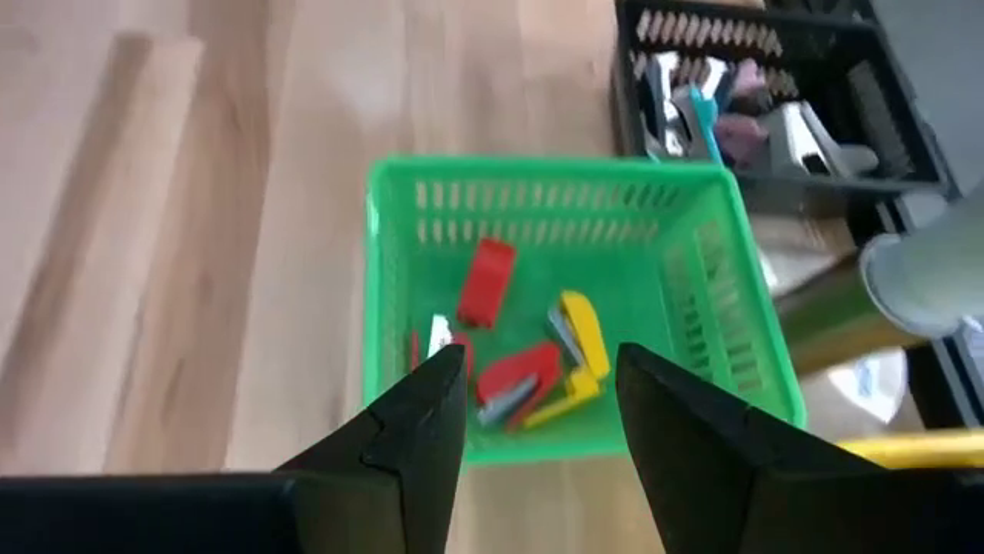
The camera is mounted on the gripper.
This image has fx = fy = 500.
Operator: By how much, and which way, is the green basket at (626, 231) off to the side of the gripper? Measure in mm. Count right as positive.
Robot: 48
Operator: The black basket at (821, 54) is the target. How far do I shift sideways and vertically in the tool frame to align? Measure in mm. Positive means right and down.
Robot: (175, -77)
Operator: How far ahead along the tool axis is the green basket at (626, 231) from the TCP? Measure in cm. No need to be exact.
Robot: 14
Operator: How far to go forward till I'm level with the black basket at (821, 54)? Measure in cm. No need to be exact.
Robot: 22
